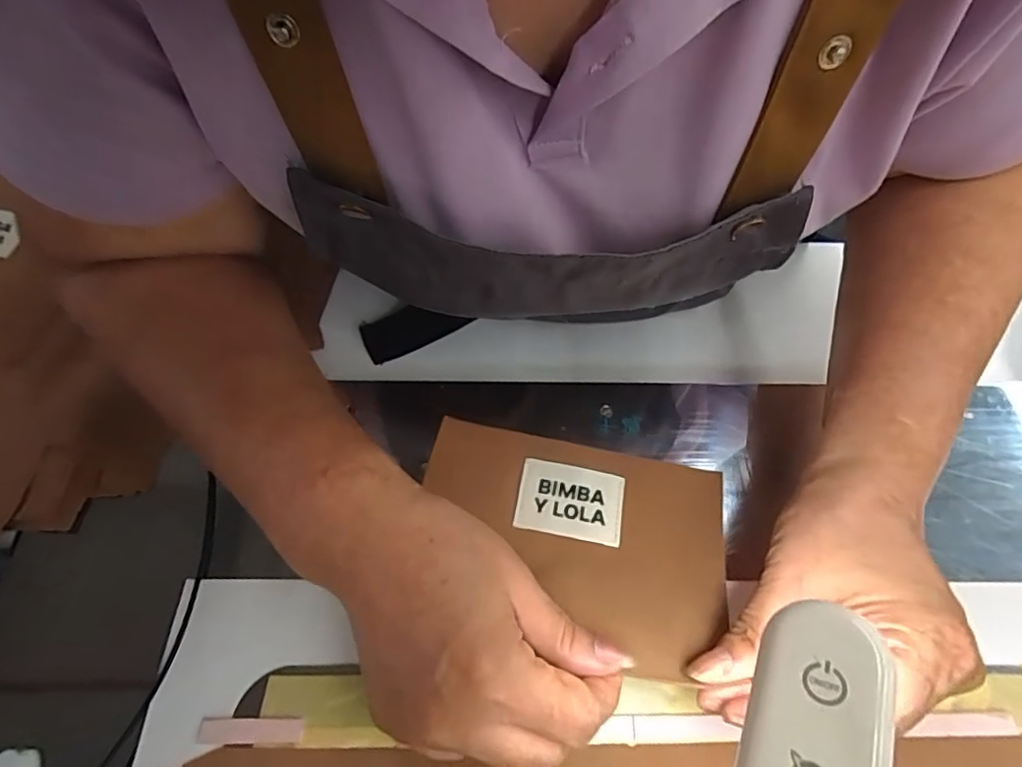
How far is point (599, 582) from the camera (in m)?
0.284
